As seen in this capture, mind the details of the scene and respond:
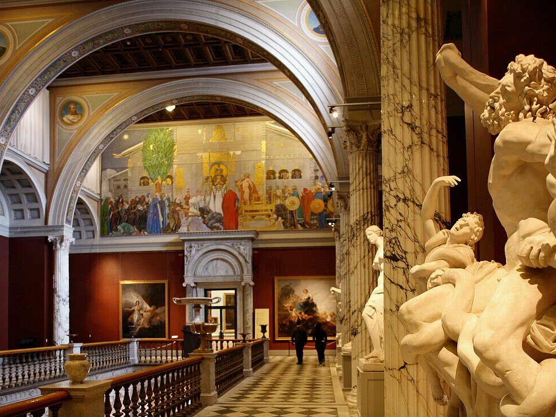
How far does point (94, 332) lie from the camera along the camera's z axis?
1044 inches

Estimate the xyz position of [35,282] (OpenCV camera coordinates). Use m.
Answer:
(-8.38, 2.56, 21.74)

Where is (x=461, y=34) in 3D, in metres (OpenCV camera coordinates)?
(2.99, -2.83, 10.20)

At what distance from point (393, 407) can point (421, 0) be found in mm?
3131

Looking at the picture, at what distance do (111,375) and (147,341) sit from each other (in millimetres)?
2480

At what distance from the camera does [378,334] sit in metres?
7.58

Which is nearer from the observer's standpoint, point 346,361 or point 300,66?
point 346,361

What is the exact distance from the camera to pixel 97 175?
27.0 metres

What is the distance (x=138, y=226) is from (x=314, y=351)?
29.9ft

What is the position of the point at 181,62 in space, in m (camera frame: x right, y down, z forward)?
(-3.15, -4.80, 20.57)

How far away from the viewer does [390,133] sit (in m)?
4.82

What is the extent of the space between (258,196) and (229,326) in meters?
5.44

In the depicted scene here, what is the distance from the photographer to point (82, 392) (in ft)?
19.0

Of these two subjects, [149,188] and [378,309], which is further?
[149,188]

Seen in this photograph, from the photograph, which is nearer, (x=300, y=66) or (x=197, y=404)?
(x=197, y=404)

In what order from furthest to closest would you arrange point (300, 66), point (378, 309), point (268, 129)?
point (268, 129) > point (300, 66) > point (378, 309)

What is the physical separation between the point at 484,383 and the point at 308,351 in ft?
74.7

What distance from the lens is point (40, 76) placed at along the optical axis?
17160 millimetres

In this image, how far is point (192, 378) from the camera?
424 inches

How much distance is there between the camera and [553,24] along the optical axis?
4559mm

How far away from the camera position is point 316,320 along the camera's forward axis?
2455 centimetres

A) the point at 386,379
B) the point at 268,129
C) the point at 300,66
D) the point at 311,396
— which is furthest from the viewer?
the point at 268,129

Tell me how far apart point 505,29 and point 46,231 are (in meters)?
19.9
